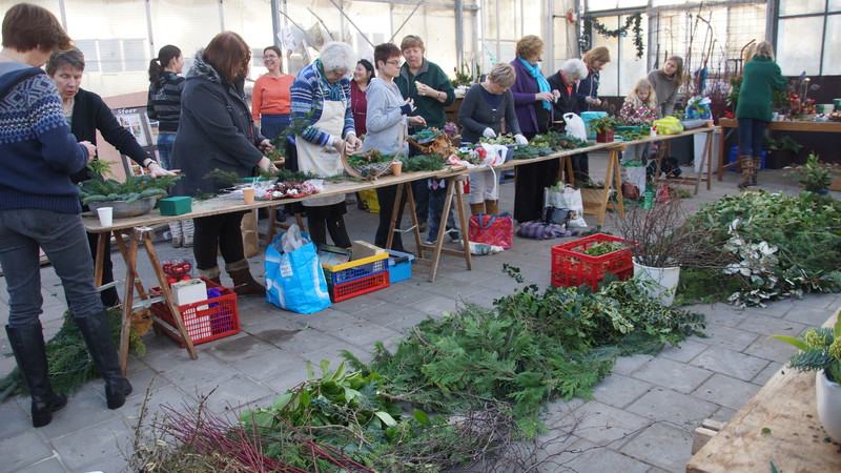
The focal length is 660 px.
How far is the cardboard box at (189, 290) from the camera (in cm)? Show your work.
Edge pixels: (172, 295), (207, 288)
Actual size ≈ 22.1 cm
Apparent size = √((207 − 172)² + (295 − 288)²) = 36 px
Depth = focal length × actual size ÷ apparent size = 660 × 22.1 ÷ 36 = 405.2 cm
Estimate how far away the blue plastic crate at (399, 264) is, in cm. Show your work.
Edge pixels: (392, 250), (392, 284)
Actual size ≈ 27.4 cm
Apparent size = 284 − 250 = 34 px
Depth = focal length × actual size ÷ apparent size = 660 × 27.4 ÷ 34 = 531.9 cm
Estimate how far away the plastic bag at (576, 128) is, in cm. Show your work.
Edge pixels: (575, 113), (575, 138)
Actual size ≈ 26.8 cm
Apparent size = 138 − 113 = 25 px
Depth = focal length × actual size ÷ apparent size = 660 × 26.8 ÷ 25 = 707.5 cm
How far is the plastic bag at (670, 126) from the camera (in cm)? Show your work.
Edge pixels: (653, 128), (681, 124)
Actual size ≈ 34.1 cm
Apparent size = √((681 − 653)² + (128 − 124)²) = 28 px
Depth = focal length × actual size ÷ apparent size = 660 × 34.1 ÷ 28 = 803.8 cm
